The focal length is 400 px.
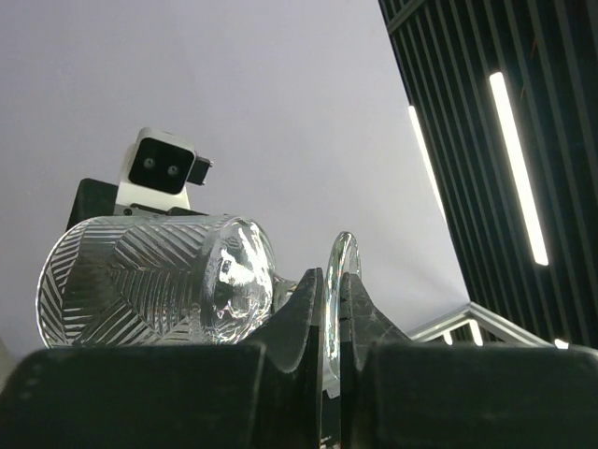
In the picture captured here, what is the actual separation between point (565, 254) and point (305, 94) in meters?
2.091

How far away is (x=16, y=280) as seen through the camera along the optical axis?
0.817m

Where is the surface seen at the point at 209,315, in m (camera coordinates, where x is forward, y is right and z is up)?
(0.145, -0.031, -0.032)

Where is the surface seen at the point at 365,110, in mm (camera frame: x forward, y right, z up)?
(884, 149, 251)

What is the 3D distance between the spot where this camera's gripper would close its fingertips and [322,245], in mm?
756

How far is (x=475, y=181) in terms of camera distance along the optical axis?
2.604m

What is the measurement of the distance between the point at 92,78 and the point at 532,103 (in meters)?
2.146

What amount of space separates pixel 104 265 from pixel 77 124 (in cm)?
76.5

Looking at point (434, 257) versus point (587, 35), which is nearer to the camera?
point (434, 257)

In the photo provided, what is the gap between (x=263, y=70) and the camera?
0.844 meters

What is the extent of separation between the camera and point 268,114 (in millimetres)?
854

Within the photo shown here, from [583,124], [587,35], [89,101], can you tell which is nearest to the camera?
[89,101]

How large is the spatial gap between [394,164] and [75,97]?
65.7cm

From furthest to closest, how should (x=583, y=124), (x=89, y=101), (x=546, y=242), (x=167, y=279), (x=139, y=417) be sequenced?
(x=546, y=242) > (x=583, y=124) > (x=89, y=101) > (x=167, y=279) > (x=139, y=417)

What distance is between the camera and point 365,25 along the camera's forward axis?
0.865 meters

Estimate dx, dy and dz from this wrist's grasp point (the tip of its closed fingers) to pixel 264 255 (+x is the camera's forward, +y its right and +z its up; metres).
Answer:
(0.020, -0.025, 0.006)

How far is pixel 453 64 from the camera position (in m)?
2.455

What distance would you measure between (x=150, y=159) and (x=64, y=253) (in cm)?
17.4

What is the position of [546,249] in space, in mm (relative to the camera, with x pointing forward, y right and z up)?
(2250, 1461, -147)

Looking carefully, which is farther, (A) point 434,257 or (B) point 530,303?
(B) point 530,303

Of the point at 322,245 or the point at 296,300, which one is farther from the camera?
the point at 322,245

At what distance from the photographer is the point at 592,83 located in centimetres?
176.9

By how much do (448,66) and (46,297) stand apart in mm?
2779

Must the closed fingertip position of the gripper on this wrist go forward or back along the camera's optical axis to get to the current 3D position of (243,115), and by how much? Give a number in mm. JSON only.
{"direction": "forward", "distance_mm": 698}

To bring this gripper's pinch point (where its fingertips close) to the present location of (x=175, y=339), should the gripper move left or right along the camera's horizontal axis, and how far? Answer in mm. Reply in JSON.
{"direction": "left", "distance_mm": 54}

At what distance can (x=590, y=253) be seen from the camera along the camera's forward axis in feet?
6.837

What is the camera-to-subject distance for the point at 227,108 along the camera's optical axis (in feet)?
2.758
